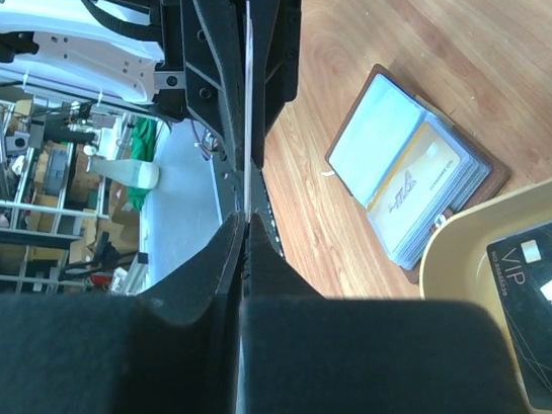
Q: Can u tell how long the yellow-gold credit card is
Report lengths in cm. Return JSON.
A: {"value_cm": 8.5}
